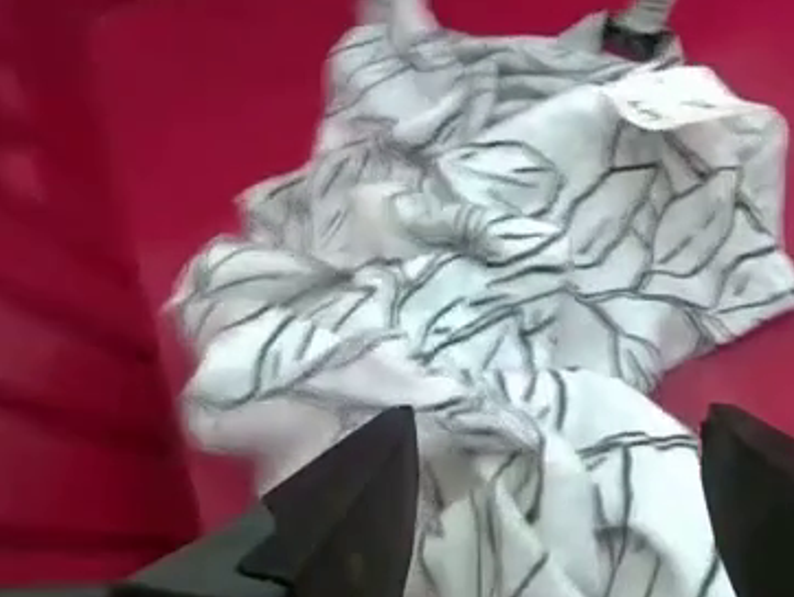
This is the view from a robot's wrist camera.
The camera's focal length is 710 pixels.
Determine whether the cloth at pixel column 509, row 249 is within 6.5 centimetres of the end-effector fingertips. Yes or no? no
